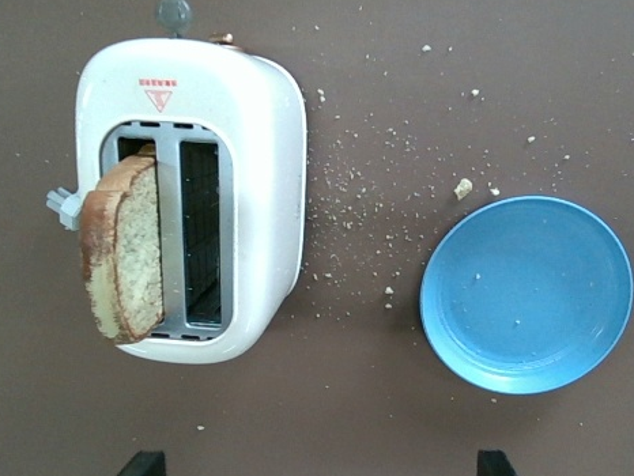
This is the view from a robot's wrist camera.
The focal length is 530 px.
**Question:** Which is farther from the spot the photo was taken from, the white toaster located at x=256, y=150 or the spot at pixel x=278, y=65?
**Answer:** spot at pixel x=278, y=65

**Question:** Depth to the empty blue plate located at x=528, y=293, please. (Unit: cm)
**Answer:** 49.5

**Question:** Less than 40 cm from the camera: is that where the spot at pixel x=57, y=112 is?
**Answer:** No.

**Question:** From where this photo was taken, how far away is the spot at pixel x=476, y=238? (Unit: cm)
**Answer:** 48.4

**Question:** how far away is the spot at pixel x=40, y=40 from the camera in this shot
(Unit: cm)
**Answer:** 50.0

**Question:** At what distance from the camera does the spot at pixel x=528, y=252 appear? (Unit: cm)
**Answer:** 48.5

